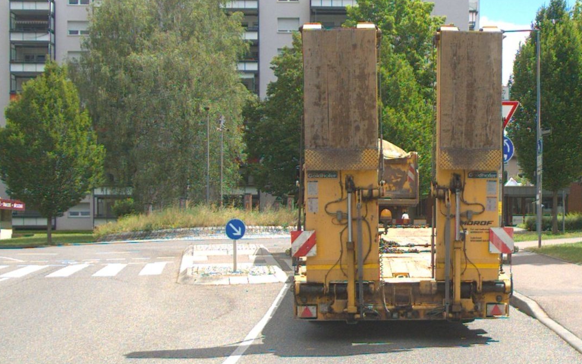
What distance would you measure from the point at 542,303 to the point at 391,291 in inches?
142

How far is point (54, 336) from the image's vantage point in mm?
10869

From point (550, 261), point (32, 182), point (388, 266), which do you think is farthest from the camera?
point (32, 182)

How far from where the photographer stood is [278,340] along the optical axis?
1025 cm

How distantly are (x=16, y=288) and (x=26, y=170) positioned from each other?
1500 inches

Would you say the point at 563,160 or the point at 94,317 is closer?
the point at 94,317

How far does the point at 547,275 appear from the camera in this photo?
56.5 ft

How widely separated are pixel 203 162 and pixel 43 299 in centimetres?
4676

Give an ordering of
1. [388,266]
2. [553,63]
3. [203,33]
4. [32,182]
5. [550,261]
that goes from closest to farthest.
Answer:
[388,266]
[550,261]
[553,63]
[32,182]
[203,33]

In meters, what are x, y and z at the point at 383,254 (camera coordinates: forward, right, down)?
(11.99, 1.26, 0.95)

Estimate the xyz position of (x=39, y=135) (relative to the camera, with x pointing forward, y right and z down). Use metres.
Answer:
(54.61, -14.84, -2.58)

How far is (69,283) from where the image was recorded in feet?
60.1

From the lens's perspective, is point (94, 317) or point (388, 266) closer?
point (388, 266)

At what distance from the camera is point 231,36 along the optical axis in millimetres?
70765

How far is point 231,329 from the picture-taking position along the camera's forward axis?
444 inches

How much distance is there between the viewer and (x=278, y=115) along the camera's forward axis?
6164 cm

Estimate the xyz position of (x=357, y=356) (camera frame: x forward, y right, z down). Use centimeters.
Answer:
(914, 68, 173)

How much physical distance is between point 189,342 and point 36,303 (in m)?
5.23

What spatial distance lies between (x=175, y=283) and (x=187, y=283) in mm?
424

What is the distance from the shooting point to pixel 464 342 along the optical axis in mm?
10003

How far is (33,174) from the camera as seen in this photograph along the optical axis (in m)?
54.1

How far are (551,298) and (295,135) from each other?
4867 cm

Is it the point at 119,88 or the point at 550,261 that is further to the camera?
the point at 119,88
